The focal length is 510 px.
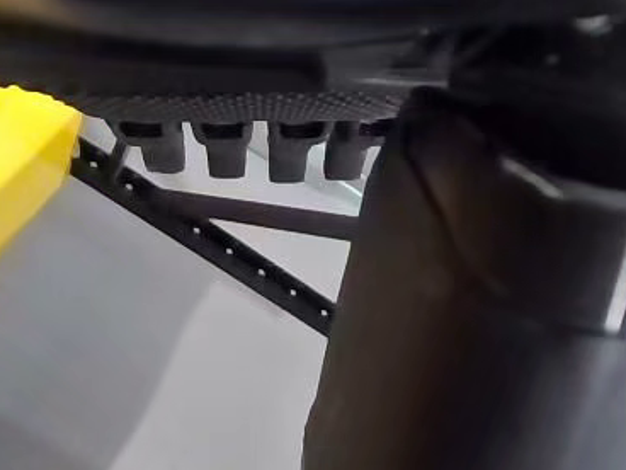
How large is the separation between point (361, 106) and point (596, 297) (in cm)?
4.1

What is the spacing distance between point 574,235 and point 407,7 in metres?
0.03

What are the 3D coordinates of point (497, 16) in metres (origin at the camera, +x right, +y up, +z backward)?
(0.018, 0.021, -0.050)

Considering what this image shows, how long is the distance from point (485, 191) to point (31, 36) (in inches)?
1.89

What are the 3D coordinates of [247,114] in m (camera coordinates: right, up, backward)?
(-0.010, 0.018, -0.076)

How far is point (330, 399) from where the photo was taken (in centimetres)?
7.7

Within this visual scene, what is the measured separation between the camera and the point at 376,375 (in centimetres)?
6.6

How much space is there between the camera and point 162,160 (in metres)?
0.12

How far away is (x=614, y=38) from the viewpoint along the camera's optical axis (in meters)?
0.06

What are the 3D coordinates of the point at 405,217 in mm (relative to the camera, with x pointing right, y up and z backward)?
(11, 2, -62)

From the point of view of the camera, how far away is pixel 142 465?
0.54m

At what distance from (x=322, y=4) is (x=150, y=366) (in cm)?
58.4

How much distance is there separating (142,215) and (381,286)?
0.58 meters

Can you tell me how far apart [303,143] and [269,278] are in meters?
0.54

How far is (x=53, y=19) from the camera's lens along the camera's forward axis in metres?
0.04

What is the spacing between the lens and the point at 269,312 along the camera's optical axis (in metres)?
0.65

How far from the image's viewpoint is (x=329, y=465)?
0.247 ft

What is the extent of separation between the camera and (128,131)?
0.324 feet
